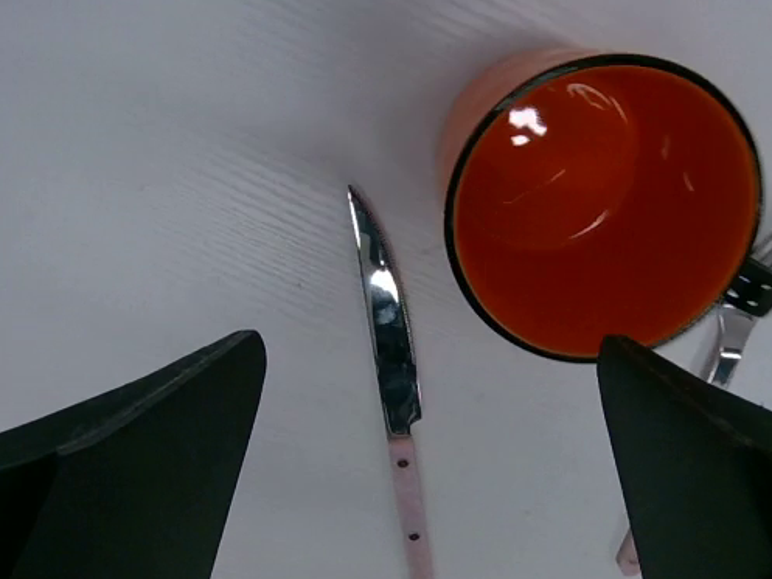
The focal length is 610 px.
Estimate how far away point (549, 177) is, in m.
0.238
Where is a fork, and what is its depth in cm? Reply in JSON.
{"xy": [755, 292], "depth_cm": 26.3}
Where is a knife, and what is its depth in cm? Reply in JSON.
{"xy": [382, 284], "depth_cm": 25.0}
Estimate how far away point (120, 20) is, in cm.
20.6
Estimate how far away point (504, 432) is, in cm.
28.7
